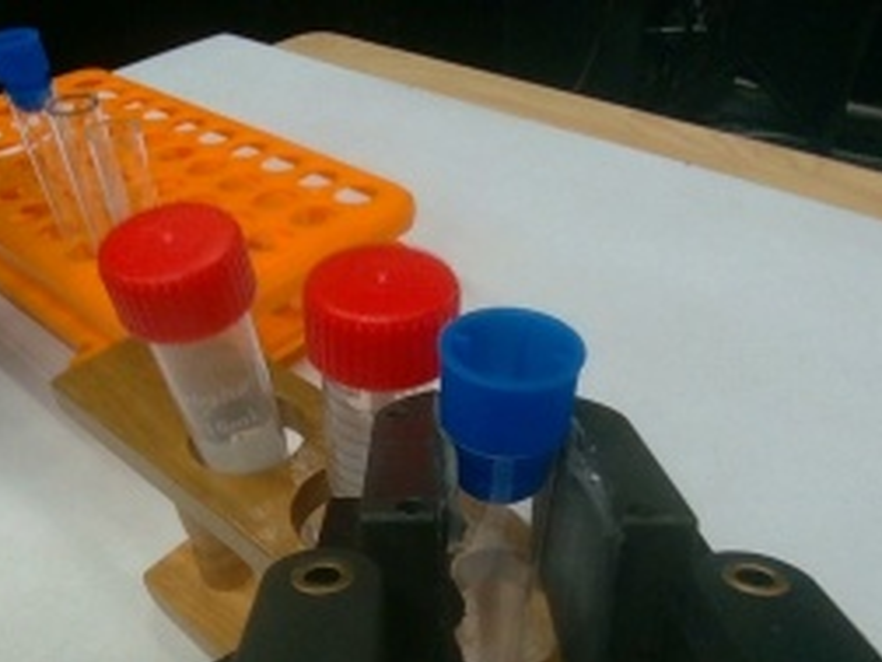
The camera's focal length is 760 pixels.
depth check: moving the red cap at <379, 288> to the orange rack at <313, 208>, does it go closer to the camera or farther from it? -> farther
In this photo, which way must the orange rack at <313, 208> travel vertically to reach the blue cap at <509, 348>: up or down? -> down
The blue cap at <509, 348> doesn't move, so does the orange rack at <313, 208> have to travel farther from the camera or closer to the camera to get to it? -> closer
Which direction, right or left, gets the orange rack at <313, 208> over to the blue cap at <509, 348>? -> right
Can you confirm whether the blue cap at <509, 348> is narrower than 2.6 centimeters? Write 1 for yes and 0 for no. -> 1
